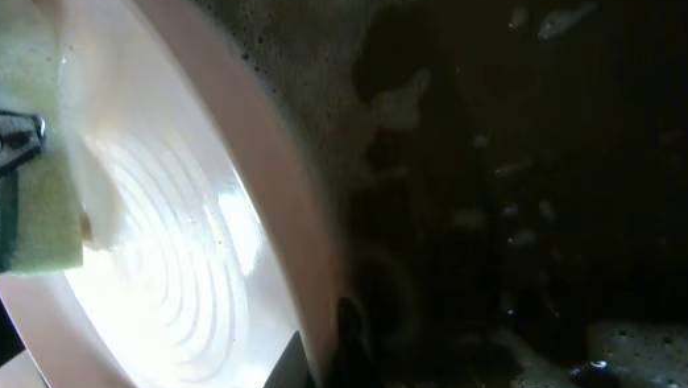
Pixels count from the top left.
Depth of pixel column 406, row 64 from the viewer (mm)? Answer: 69 mm
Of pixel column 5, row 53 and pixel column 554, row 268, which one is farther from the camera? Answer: pixel column 5, row 53
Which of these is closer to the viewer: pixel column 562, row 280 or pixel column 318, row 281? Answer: pixel column 562, row 280
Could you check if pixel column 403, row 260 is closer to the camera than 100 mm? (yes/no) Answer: yes
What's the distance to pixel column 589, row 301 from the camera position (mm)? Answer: 65 mm
